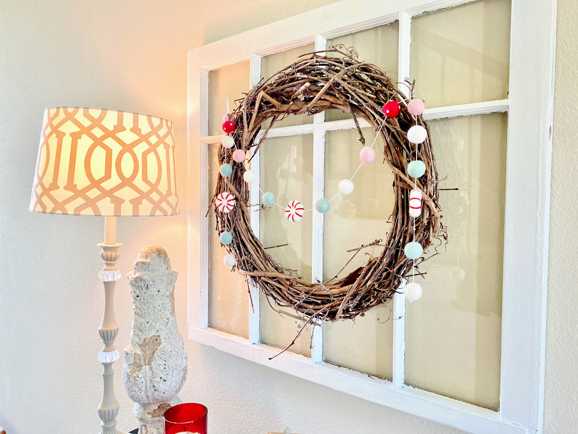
So how far away from us is the grapevine wreath near column 397, row 150 in this picture?
A. 72.8 in
B. 42.2 in
B.
Need the camera-distance difference: point column 287, row 143 minus the glass pane near column 463, row 268.
A. 9.3 in
B. 55.9 in
C. 30.8 in
D. 16.9 in
A.
What's the distance to the felt ball garland near column 343, row 185 from the camera position?
A. 23.8 in
B. 42.9 in
B.
Which is farther away in this picture, point column 277, row 323 or point column 458, row 286?
A. point column 277, row 323
B. point column 458, row 286
A.
Please report the distance between the lens and point column 548, row 66.
A. 38.0 in
B. 86.1 in
C. 57.2 in
A.
